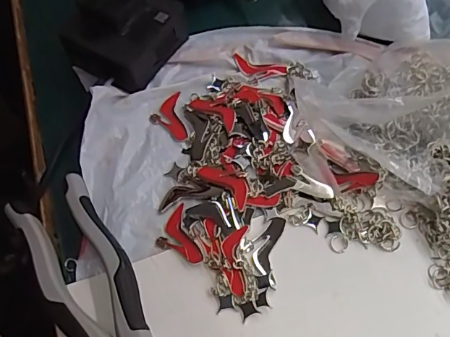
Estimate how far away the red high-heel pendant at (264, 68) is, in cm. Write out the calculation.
Edges: (233, 60), (287, 73)
Physical size ≈ 4.6 cm
Size in pixels = √((287 - 233)² + (73 - 60)²) = 56 px
Focal length ≈ 430 px
Depth = focal length · physical size / size in pixels = 430 · 4.6 / 56 = 35.3 cm
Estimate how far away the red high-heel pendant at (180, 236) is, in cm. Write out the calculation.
Edges: (178, 205), (199, 262)
Physical size ≈ 4.2 cm
Size in pixels = √((199 - 178)² + (262 - 205)²) = 61 px
Depth = focal length · physical size / size in pixels = 430 · 4.2 / 61 = 29.6 cm
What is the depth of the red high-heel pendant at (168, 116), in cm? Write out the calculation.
Edges: (178, 91), (178, 141)
Physical size ≈ 3.9 cm
Size in pixels = 141 - 91 = 50 px
Depth = focal length · physical size / size in pixels = 430 · 3.9 / 50 = 33.5 cm
